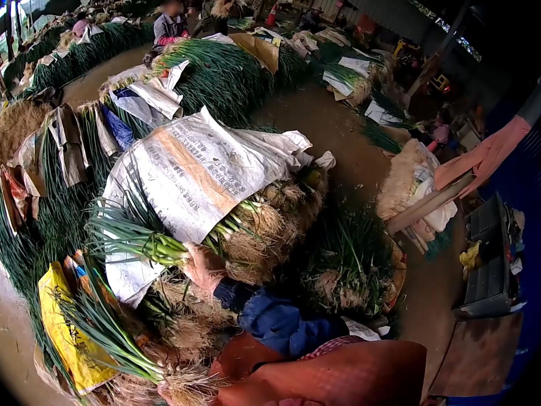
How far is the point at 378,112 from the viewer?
2.506m

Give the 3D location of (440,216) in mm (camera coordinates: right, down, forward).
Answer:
(1468, 145, 1344)

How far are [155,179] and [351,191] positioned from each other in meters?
1.624

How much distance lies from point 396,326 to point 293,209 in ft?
4.854

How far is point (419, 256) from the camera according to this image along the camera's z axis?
1.620m

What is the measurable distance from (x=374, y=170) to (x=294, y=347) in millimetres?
2094

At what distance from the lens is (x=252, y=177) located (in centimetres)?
66.3

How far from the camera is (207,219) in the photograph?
56.7cm

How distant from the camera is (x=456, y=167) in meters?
0.967

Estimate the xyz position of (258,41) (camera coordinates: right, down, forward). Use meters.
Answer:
(-0.120, -1.780, 1.794)

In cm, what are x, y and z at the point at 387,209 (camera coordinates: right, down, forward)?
(105.5, 6.8, 165.4)

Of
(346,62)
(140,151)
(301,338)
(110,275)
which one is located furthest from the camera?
(346,62)

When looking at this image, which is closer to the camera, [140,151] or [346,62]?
[140,151]

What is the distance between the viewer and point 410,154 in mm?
1855

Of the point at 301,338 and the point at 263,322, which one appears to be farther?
the point at 263,322

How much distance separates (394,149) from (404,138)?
29.2 cm

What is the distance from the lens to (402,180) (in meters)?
1.560

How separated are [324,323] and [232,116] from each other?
1700 millimetres

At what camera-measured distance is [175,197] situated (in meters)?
0.595

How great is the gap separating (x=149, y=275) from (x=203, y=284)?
0.333 m

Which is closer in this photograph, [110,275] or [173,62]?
[110,275]

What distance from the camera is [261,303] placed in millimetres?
341

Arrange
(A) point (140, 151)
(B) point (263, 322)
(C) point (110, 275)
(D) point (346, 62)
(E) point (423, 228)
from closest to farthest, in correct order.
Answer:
(B) point (263, 322), (C) point (110, 275), (A) point (140, 151), (E) point (423, 228), (D) point (346, 62)
